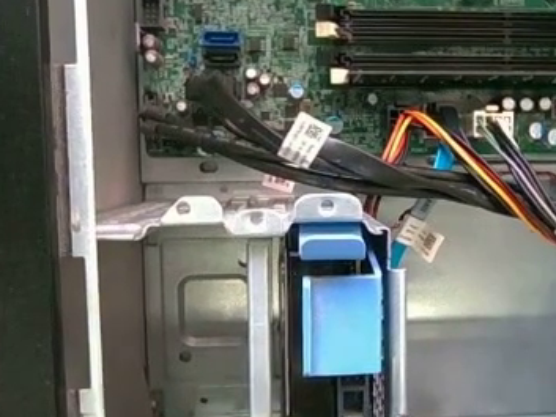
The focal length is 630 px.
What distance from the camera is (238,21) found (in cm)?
29.4

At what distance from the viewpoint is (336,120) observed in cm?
29.4

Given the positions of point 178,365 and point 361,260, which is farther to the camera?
point 178,365

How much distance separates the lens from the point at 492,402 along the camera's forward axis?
0.326 metres

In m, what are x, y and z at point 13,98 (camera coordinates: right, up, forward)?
(-0.058, 0.024, 0.142)

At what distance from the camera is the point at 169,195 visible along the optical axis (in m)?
0.311

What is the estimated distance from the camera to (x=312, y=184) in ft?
0.801

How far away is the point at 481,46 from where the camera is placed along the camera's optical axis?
0.289 metres

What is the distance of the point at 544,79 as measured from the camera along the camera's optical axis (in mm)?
280

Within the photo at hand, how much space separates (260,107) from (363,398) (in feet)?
0.542

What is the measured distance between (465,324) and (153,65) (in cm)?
20.4

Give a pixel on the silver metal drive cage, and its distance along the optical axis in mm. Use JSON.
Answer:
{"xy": [202, 304], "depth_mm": 319}

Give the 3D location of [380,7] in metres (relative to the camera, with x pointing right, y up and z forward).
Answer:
(0.049, 0.095, 0.293)

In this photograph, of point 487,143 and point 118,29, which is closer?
point 118,29

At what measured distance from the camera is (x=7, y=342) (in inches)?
5.72

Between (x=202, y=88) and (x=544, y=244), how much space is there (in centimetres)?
19.4

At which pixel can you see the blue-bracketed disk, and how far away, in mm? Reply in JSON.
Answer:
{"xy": [339, 320], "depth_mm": 162}

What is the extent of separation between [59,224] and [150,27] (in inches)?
6.54

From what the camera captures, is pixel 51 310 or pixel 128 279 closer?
pixel 51 310
